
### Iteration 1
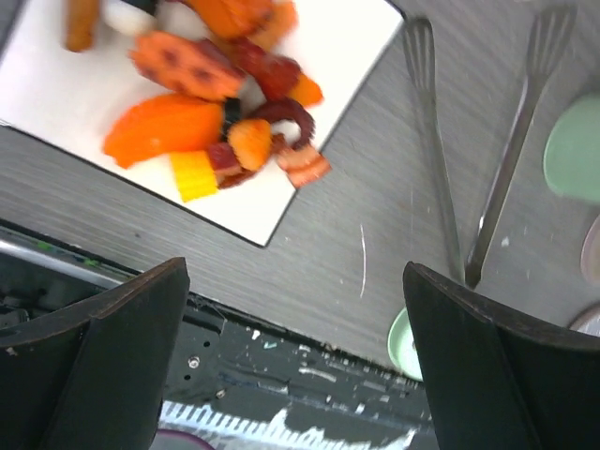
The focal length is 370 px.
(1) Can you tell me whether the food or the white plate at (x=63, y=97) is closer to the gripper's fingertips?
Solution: The food

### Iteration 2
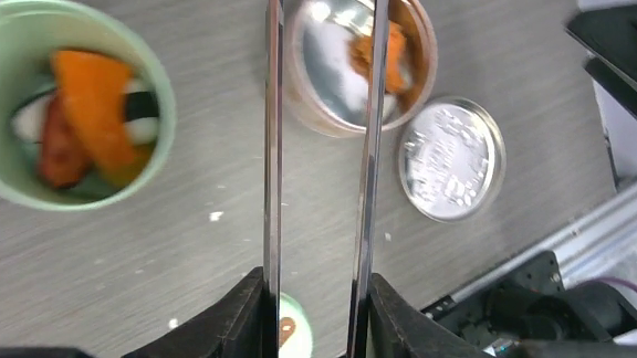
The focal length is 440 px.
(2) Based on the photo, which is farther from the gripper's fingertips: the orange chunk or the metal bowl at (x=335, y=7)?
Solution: The metal bowl
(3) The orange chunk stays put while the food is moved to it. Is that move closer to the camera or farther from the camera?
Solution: Closer
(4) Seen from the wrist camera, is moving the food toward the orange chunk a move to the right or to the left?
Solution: Left
